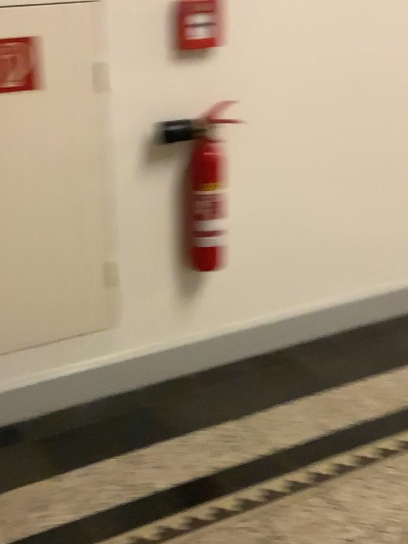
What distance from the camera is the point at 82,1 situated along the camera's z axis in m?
2.26

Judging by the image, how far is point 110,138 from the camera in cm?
243

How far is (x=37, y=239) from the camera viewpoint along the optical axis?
244 centimetres

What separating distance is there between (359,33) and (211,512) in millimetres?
1503

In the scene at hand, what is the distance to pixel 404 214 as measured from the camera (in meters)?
3.02

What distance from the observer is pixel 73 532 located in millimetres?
2152

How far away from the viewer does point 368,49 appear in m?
2.71

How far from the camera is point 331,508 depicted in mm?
2252

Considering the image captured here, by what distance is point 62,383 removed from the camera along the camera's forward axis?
2.63 metres

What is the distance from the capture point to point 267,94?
261 centimetres

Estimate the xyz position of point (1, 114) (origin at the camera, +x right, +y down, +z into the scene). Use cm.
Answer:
(-54, -42, 227)

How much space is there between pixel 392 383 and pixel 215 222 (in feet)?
2.63

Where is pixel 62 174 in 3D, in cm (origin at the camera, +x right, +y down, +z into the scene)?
(-40, -27, 241)

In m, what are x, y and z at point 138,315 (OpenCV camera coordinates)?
(-0.20, 0.14, 2.68)
